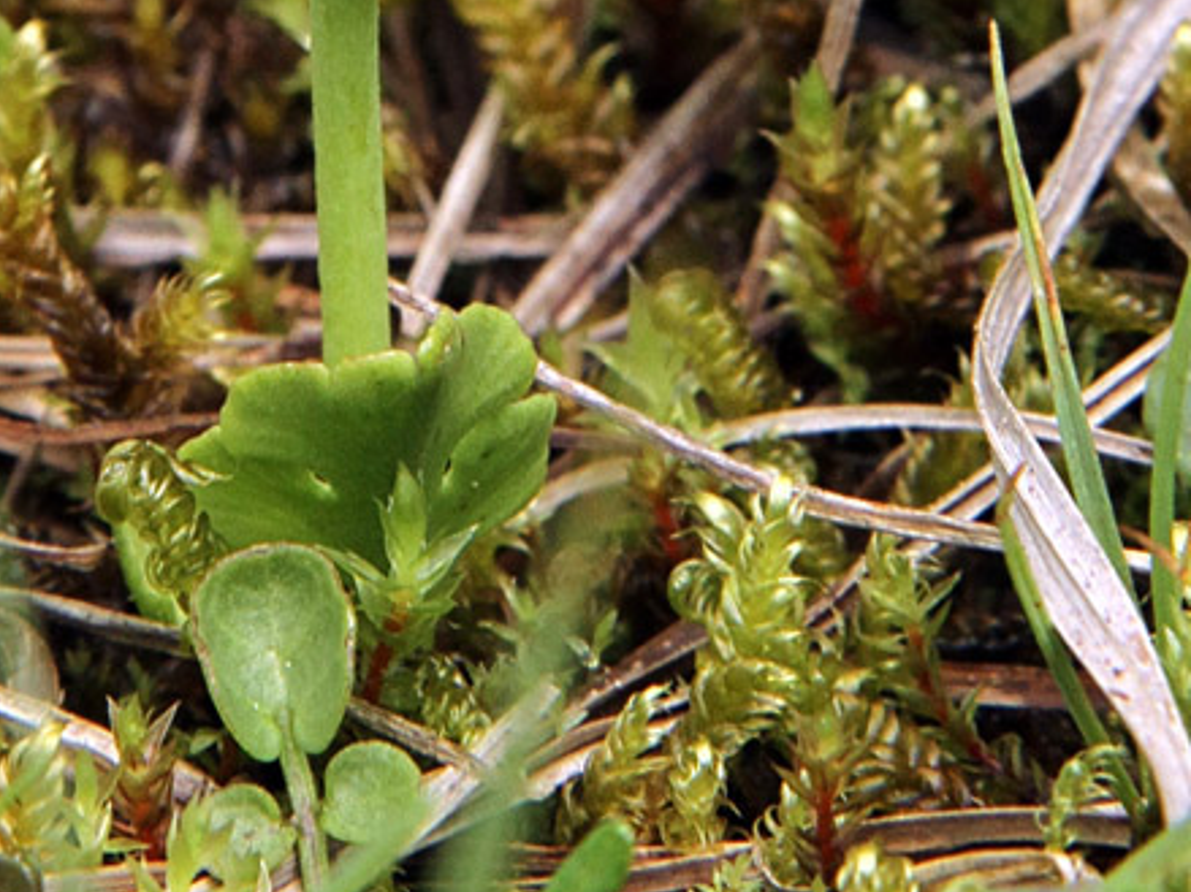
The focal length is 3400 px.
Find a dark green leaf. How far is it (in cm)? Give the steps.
Pixel: (378, 432)
Endpoints: (196, 489), (549, 399)
Apparent size = sqrt((549 - 196)**2 + (489 - 399)**2) = 364 px
Real size ~ 1.1 cm
Depth = focal length * real size / apparent size = 3400 * 1.1 / 364 = 10.3 cm
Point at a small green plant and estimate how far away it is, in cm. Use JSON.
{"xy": [476, 372], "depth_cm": 10.6}
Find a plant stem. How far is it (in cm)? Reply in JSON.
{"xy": [348, 153], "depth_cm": 10.7}
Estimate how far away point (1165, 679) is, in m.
0.104
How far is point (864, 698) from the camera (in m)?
0.113
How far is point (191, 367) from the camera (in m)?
0.123
